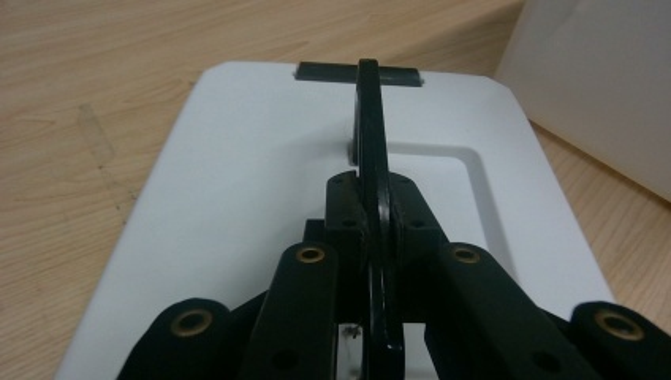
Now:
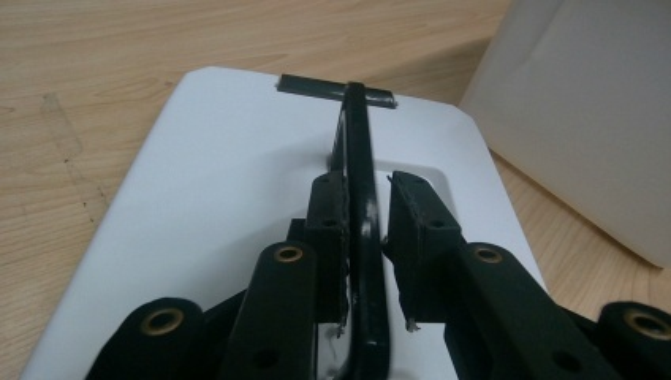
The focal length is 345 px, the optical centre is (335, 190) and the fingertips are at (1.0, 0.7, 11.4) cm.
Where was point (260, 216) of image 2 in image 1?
[282, 212]
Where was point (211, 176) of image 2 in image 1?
[230, 174]
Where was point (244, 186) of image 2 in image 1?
[264, 181]
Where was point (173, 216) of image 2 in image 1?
[195, 216]
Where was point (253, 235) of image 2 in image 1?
[277, 232]
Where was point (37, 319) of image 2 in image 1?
[78, 318]
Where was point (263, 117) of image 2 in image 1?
[281, 109]
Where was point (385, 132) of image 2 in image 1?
[410, 112]
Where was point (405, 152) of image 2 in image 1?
[434, 132]
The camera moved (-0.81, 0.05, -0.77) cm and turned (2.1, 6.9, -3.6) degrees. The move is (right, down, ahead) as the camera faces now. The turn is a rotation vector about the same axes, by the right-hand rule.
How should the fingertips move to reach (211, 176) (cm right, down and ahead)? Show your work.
Match in image 1: (230, 174)
Lens distortion: small
Corrected for the turn = (230, 174) rotated by (-2.1, -6.9, 3.6) degrees = (184, 178)
Shift in x = 184 - 211 = -27 px
Pixels from centre = 184 - 335 = -151 px
Depth = (focal length * move right - pixels from centre * move ahead) / shift = (345 * (-0.81) - (-151) * (-0.77)) / (-27) = (-279.45 - 116.27) / (-27) = -395.72 / (-27) = 14.7 cm
Right of the camera = (x - centre x) * depth / focal length = (211 - 335) * 14.7 / 345 = -5.3 cm
Down from the camera = (y - centre y) * depth / focal length = (176 - 190) * 14.7 / 345 = -0.6 cm
Offset = (right, down, depth) - fingertips = (-5.3, -0.6, 14.7) - (1.0, 0.7, 11.4) = (-6.3, -1.3, 3.3) cm
Would the fingertips close on that exact spot? no
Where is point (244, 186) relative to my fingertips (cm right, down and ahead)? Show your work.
Match in image 1: (264, 181)
Lens distortion: small
Corrected for the turn = (264, 181) rotated by (-2.1, -6.9, 3.6) degrees = (220, 188)
Shift in x = 220 - 244 = -24 px
Pixels from centre = 220 - 335 = -115 px
Depth = (focal length * move right - pixels from centre * move ahead) / shift = (345 * (-0.81) - (-115) * (-0.77)) / (-24) = (-279.45 - 88.55) / (-24) = -368 / (-24) = 15.3 cm
Right of the camera = (x - centre x) * depth / focal length = (244 - 335) * 15.3 / 345 = -4.0 cm
Down from the camera = (y - centre y) * depth / focal length = (186 - 190) * 15.3 / 345 = -0.2 cm
Offset = (right, down, depth) - fingertips = (-4.0, -0.2, 15.3) - (1.0, 0.7, 11.4) = (-5.0, -0.9, 3.9) cm
Would the fingertips close on that exact spot? no
